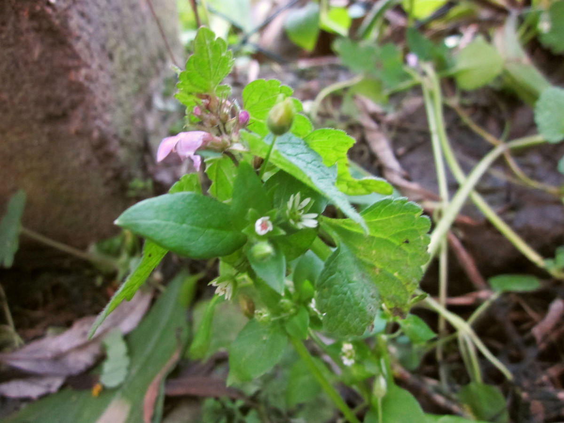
Query: Width across the pink flower at (x=184, y=146), please. Tell me briefly.
Result: Probably around 0.4 in.
Query: distance camera the pink flower at (x=184, y=146)
Tell me briefly.
Result: Estimated at 3.9 in.
Query: how long is the thing, the green leaf at (x=185, y=225)
Tell me briefly.
Result: Probably 1.0 in.
